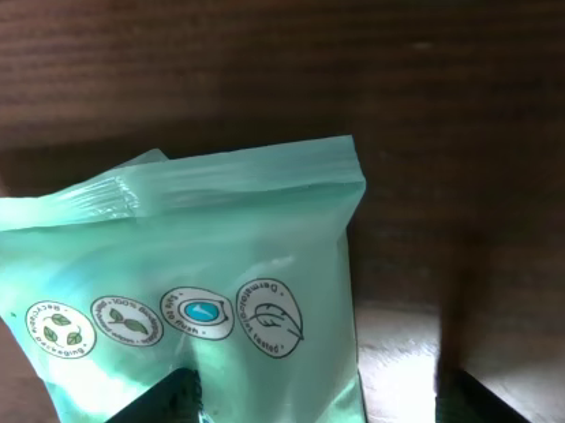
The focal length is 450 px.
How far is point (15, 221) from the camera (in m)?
0.092
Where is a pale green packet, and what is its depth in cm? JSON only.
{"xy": [164, 269], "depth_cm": 8.5}
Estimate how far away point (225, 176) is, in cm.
8.4
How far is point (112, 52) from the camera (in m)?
0.084
